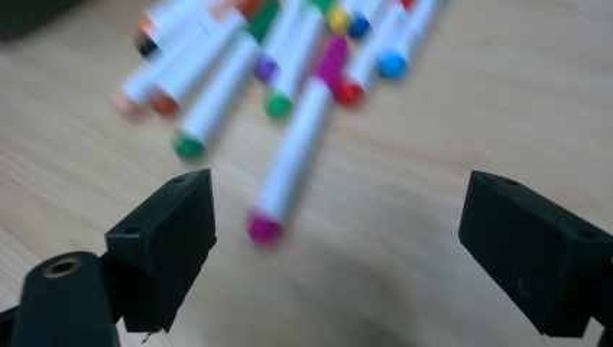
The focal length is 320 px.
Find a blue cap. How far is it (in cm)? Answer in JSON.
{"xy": [392, 64], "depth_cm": 17.9}
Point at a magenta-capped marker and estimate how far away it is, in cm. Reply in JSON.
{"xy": [333, 60], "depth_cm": 18.4}
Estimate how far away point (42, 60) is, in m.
0.207
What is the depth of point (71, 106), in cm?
18.2
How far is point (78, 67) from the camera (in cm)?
20.1
